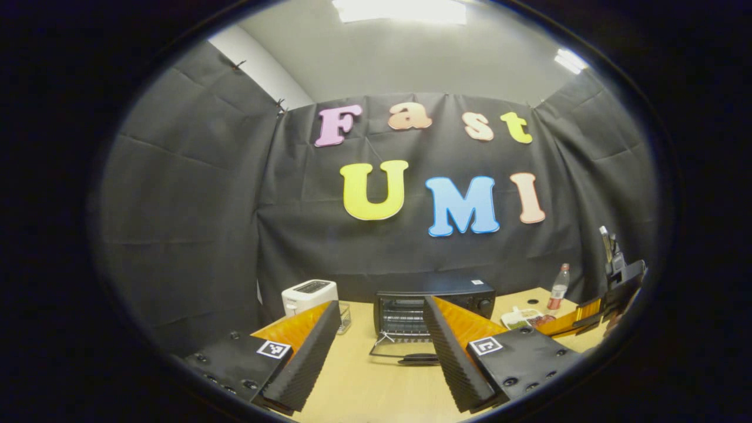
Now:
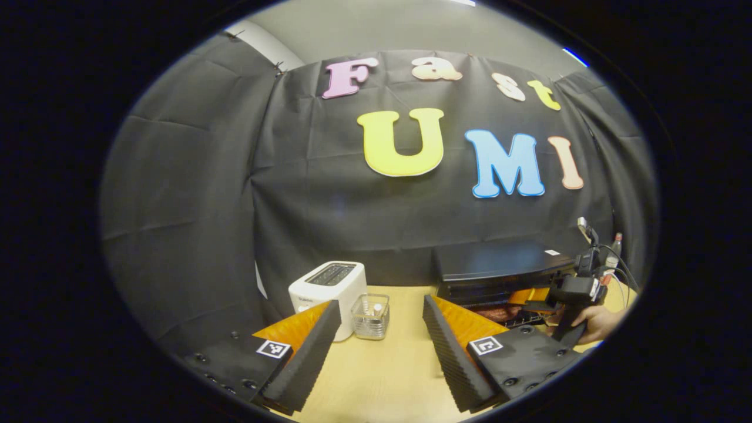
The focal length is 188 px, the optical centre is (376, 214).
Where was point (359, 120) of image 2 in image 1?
[341, 171]
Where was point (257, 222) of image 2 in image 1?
[260, 246]
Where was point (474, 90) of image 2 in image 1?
[442, 135]
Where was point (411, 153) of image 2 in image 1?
[379, 201]
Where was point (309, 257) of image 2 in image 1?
[299, 276]
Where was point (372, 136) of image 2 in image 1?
[350, 186]
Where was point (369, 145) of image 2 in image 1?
[347, 194]
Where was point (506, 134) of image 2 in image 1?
[465, 178]
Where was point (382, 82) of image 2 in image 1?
[363, 132]
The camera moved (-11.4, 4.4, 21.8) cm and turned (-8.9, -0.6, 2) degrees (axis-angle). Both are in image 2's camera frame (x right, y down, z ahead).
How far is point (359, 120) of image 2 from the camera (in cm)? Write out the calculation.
Match in image 1: (341, 171)
Lens distortion: too large to triangulate
Depth ~ 70.3 cm
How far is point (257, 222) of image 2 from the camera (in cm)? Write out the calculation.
Match in image 1: (260, 246)
Lens distortion: too large to triangulate
Depth ~ 67.9 cm
